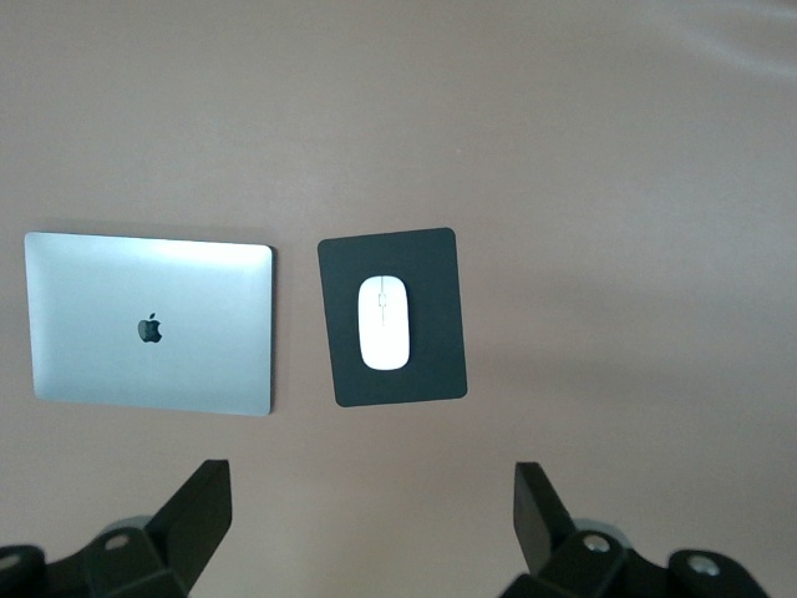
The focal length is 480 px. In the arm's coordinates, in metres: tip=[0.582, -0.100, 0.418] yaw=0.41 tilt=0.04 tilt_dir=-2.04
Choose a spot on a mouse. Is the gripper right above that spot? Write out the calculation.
Mouse: pixel (382, 310)
Where the gripper would land: (404, 318)
Gap right in the image: about -0.026 m
Gap up in the image: about 0.009 m
Image right, in the arm's axes = (cos(yaw), sin(yaw)) = (cos(0.41), sin(0.41)) = (0.917, 0.399)
Image up, in the arm's axes = (-sin(yaw), cos(yaw)) = (-0.399, 0.917)
Move = gap right * image right + gap up * image up = -0.026 * (0.917, 0.399) + 0.009 * (-0.399, 0.917) = (-0.027, -0.002) m
New position = tip + move = (0.582, -0.100) + (-0.027, -0.002) = (0.555, -0.102) m
Length of the move = sqrt((-0.027)^2 + (-0.002)^2) = 0.027 m
Lined up (within 0.02 m)? 0.027 >= 0.02, so no
